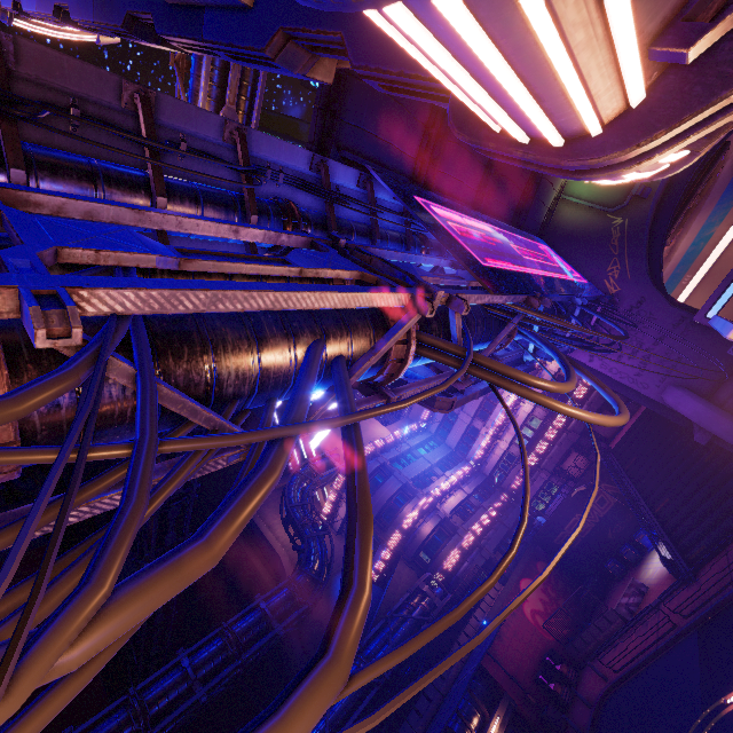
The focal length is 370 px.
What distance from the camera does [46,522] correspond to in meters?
2.42

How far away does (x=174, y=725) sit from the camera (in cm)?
1881

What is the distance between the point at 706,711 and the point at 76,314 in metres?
21.8

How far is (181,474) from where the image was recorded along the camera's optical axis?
285 centimetres

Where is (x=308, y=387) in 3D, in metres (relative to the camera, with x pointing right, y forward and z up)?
(-0.55, 3.51, -0.20)

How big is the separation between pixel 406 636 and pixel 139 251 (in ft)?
84.9

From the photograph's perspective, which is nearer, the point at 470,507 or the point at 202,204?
the point at 202,204

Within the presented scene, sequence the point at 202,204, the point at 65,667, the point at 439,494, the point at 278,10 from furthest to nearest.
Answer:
the point at 439,494
the point at 202,204
the point at 278,10
the point at 65,667

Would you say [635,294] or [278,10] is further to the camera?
[635,294]

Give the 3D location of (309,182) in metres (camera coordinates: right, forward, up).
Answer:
(-1.19, 7.68, 3.85)

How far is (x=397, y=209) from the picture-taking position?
10.6 meters

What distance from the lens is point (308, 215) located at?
7562mm

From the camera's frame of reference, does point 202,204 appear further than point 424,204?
No

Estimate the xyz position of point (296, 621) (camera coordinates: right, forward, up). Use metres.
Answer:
(-4.76, 24.77, -17.22)

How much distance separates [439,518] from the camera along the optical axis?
109 ft

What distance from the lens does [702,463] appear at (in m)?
21.5

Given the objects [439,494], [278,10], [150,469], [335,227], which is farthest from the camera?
[439,494]

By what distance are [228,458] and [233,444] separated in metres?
1.77

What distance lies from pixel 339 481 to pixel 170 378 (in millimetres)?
35389

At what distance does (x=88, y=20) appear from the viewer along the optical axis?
4.89 metres

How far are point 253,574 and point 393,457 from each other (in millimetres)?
18439

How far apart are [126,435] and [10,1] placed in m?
10.1

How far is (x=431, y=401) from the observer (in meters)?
8.46
